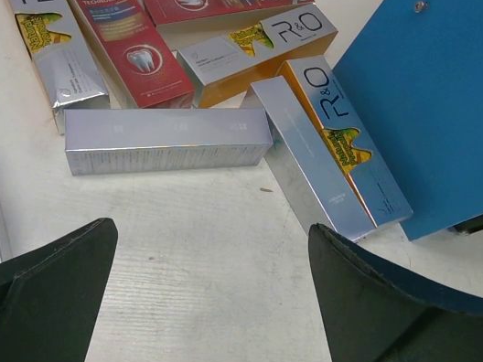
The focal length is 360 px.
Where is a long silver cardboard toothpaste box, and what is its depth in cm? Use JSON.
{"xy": [150, 139], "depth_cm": 28.3}
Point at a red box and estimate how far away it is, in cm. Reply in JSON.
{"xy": [187, 8], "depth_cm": 35.6}
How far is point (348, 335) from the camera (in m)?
0.103
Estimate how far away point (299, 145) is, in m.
0.317
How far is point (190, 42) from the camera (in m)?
0.374
